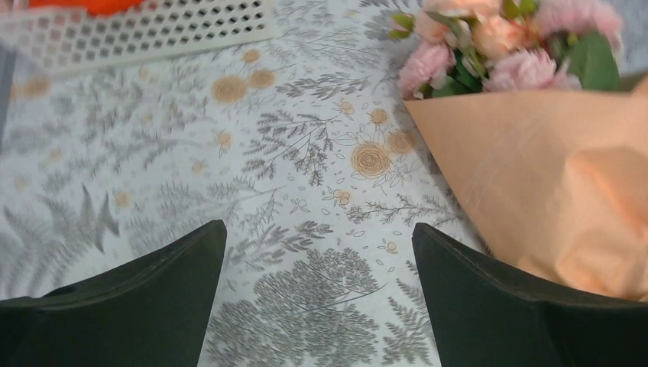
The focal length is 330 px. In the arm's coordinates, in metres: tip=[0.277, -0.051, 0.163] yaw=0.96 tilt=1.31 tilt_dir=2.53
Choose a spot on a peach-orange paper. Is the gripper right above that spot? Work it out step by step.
Peach-orange paper: pixel (539, 151)
Going straight down, the gripper lands at: (322, 282)
Offset right in the picture ≈ 0.165 m
Offset up in the picture ≈ 0.083 m
Picture right, in the arm's axes = (cos(yaw), sin(yaw)) = (cos(0.96), sin(0.96)) = (0.574, 0.819)
Picture up, in the arm's axes = (-sin(yaw), cos(yaw)) = (-0.819, 0.574)
Move = offset right × picture right + offset up × picture up = 0.165 × (0.574, 0.819) + 0.083 × (-0.819, 0.574) = (0.027, 0.183) m
New position = tip + move = (0.277, -0.051) + (0.027, 0.183) = (0.304, 0.132) m
Length of the move = √(0.027² + 0.183²) = 0.185 m
Lined up (within 0.02 m)? 0.185 ≥ 0.02, so no
